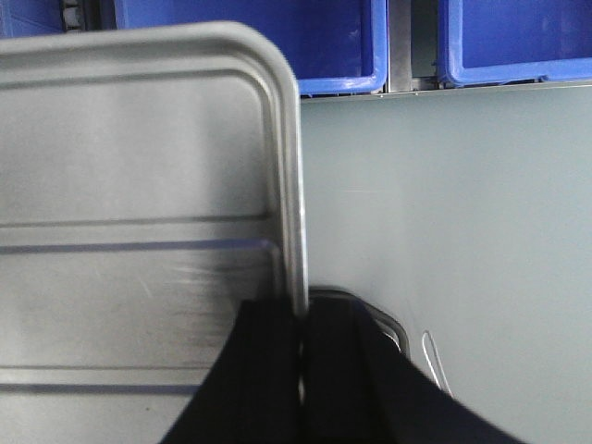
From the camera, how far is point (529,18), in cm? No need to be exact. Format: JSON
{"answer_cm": 83}
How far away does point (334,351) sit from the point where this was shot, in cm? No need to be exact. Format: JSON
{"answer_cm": 9}
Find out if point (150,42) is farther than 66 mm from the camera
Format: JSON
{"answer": true}
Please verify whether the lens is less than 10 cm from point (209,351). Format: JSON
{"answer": false}
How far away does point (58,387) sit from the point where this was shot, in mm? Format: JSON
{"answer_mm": 140}
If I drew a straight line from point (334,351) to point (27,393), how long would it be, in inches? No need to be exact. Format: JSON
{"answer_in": 4}
